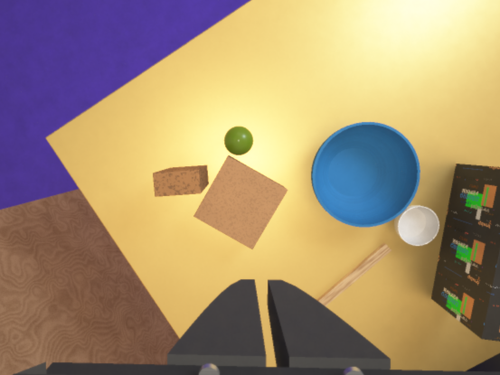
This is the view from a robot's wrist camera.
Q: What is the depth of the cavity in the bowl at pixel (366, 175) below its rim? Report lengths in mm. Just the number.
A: 43
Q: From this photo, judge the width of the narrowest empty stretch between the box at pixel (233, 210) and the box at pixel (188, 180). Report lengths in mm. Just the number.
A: 4
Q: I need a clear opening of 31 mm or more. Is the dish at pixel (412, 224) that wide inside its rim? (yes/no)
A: yes
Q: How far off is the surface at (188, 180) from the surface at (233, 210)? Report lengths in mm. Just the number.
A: 83
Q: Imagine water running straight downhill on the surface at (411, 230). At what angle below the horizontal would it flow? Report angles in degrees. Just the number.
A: 0
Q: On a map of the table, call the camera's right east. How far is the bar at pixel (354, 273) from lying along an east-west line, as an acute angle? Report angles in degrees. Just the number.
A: 43
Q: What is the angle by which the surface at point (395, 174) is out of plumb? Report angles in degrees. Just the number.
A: 45
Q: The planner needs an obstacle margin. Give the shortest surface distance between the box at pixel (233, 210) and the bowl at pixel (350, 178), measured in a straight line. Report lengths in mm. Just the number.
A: 32
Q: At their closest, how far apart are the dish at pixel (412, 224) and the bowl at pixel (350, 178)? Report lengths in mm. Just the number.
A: 18
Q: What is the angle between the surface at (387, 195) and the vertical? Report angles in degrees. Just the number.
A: 44
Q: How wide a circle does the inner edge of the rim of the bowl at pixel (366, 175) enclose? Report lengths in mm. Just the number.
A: 127
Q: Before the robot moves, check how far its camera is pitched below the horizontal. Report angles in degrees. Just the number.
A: 82
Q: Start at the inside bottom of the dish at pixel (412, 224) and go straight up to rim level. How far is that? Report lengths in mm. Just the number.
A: 18
